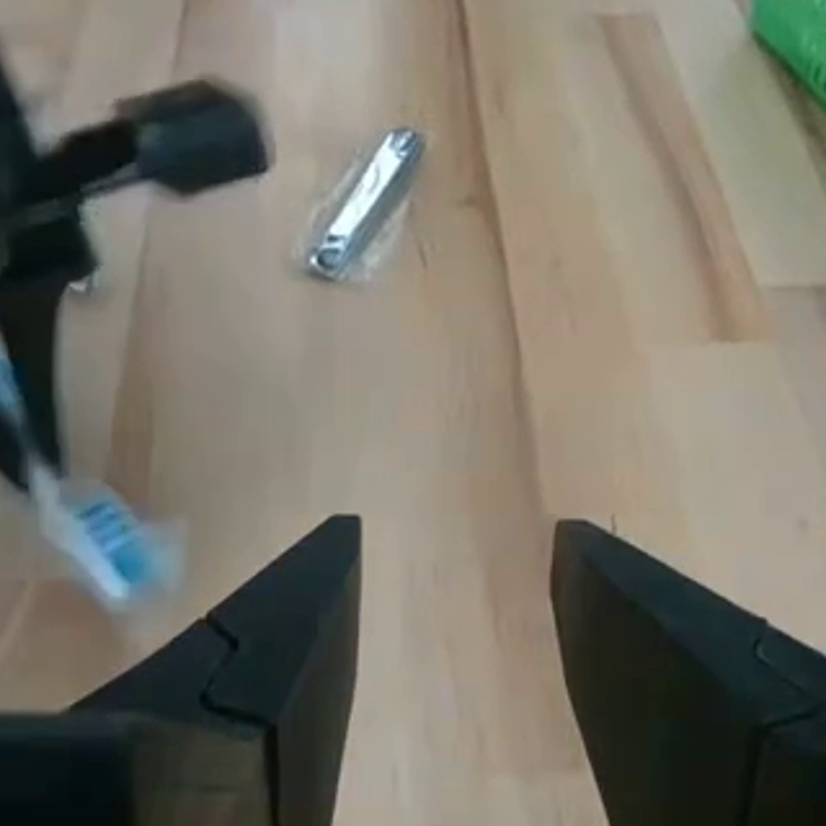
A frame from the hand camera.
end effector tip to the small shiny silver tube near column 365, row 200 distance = 23.2 centimetres
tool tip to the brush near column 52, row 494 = 18.1 centimetres
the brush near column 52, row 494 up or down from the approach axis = down
